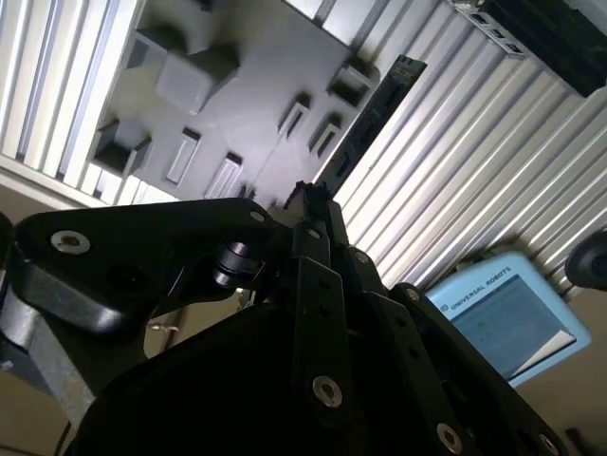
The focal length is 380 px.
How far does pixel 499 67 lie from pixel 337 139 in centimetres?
16.3

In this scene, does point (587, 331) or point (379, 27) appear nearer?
point (379, 27)

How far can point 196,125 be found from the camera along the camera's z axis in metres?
0.361

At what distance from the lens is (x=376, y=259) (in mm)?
449

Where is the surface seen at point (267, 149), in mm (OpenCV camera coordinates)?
(-34, -78, 375)

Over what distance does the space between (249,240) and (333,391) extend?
5.1 cm

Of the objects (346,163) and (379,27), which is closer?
(346,163)

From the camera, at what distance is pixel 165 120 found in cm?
35.9

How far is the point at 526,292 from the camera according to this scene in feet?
1.423

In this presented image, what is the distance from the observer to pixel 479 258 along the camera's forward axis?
43.5 cm

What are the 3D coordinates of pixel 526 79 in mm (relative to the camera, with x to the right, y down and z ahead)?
(211, -139, 349)

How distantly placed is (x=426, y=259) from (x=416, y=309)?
358 millimetres

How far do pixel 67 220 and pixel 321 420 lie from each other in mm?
61

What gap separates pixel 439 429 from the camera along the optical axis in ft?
0.207

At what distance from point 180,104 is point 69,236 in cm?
17.1

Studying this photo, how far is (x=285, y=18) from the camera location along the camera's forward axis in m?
0.321

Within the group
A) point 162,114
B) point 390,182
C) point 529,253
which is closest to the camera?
point 162,114

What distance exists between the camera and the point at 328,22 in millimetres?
327

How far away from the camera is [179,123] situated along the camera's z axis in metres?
0.360

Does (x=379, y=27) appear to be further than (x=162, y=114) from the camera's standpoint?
No

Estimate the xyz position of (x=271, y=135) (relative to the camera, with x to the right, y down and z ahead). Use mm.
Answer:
(-30, -90, 368)

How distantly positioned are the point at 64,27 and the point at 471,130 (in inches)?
15.34

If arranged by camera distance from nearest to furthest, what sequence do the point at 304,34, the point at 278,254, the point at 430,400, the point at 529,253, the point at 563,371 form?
the point at 430,400 → the point at 278,254 → the point at 304,34 → the point at 529,253 → the point at 563,371
